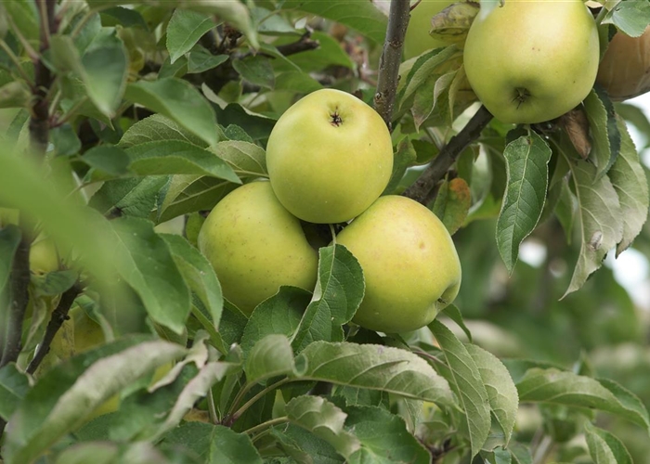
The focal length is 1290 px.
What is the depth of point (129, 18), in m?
0.815
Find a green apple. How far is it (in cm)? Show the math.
Position in the image: (402, 264)
Edge pixels: (391, 195), (412, 329)
Span in the image = √((412 − 391)² + (329 − 195)²) = 136 px
Physical span ≈ 7.3 cm
Distance from the camera = focal length × physical span / span in the image = 1290 × 7.3 / 136 = 69.2 cm
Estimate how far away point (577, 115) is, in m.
0.752
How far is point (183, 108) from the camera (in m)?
0.587
